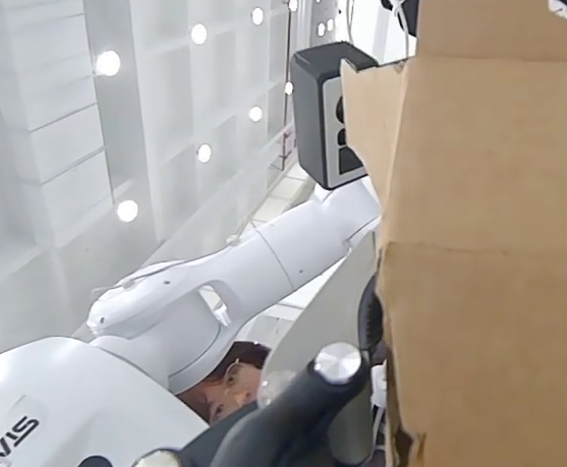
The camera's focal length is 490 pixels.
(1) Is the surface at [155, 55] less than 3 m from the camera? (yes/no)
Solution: no
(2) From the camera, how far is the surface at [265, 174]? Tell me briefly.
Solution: 7.25 m or so.
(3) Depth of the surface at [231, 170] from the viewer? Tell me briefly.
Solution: Around 6.87 m.
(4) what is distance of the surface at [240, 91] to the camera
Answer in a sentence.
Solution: That's 6.74 m.
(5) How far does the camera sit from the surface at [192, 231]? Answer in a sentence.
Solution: The surface at [192, 231] sits about 6.39 m away.
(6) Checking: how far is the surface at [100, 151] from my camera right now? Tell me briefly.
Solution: Roughly 5.11 m from the viewpoint.
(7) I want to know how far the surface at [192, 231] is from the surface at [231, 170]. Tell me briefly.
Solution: approx 1.02 m
